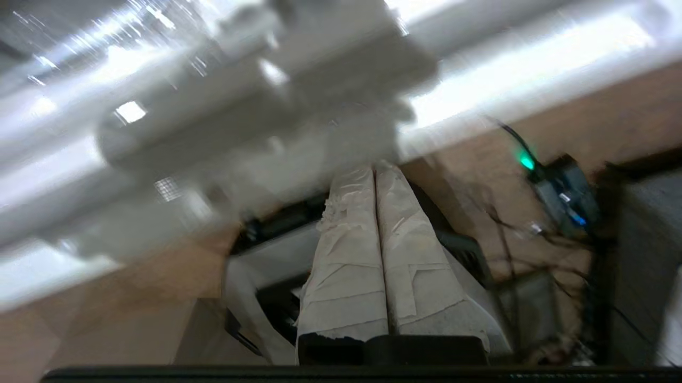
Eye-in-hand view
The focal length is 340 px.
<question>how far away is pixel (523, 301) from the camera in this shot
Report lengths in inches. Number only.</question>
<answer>37.5</answer>
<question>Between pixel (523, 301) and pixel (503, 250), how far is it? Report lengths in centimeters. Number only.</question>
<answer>19.5</answer>
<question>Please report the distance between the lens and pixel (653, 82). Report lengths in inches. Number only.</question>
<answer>26.9</answer>
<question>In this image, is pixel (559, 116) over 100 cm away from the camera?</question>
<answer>No.</answer>
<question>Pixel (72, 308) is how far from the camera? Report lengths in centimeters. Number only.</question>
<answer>107.5</answer>
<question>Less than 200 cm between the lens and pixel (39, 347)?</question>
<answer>Yes.</answer>
